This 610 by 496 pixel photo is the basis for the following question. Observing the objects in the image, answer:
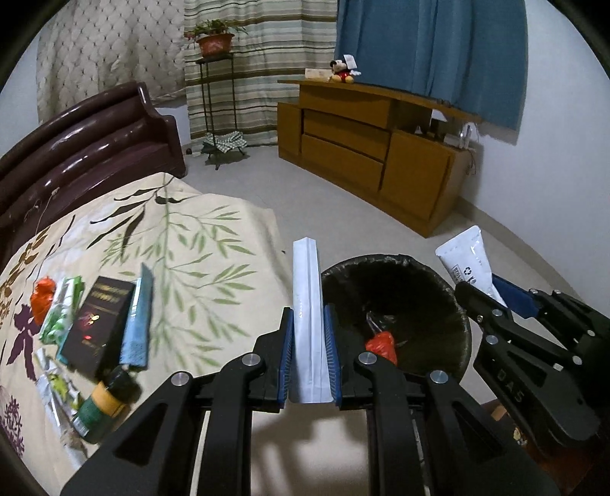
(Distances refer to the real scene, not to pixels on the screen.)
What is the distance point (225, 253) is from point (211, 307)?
57 millimetres

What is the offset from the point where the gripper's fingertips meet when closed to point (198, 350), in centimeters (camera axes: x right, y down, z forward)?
(-7.4, 2.9, 0.6)

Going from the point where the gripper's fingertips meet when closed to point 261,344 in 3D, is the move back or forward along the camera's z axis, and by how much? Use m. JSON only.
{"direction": "back", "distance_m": 0.040}

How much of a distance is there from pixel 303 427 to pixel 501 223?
1.689 m

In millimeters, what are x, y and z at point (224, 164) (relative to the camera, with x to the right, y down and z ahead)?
(-712, -781, 1785)

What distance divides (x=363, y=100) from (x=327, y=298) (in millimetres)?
1088

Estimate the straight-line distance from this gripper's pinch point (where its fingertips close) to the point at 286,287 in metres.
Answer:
0.068

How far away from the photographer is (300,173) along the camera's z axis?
1628 mm

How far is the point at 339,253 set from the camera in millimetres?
1068

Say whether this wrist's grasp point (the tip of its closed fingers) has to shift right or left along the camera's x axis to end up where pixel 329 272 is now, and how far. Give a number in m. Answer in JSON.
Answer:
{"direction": "right", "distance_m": 0.032}

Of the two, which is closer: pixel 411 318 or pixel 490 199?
pixel 411 318

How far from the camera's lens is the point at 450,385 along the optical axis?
5.9 centimetres

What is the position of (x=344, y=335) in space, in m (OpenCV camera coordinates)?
(0.015, 0.033, 0.095)

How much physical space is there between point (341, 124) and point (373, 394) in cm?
139.9

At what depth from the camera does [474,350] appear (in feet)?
2.249

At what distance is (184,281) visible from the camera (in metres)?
0.177

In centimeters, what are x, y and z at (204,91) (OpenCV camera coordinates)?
(-88.9, -141.7, 149.2)

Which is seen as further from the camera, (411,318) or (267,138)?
(267,138)

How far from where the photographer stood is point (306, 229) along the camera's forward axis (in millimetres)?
1179

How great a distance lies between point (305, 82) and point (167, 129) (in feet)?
3.402

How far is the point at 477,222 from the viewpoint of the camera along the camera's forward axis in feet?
4.246

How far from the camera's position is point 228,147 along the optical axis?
1.684 m

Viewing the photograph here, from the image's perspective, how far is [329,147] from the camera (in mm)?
1363

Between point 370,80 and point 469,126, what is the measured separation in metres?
0.802

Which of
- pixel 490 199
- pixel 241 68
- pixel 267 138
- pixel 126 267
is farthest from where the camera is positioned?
pixel 267 138

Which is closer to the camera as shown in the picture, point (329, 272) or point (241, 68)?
point (329, 272)

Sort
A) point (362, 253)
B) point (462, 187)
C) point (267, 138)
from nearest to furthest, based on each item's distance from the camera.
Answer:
point (362, 253)
point (462, 187)
point (267, 138)
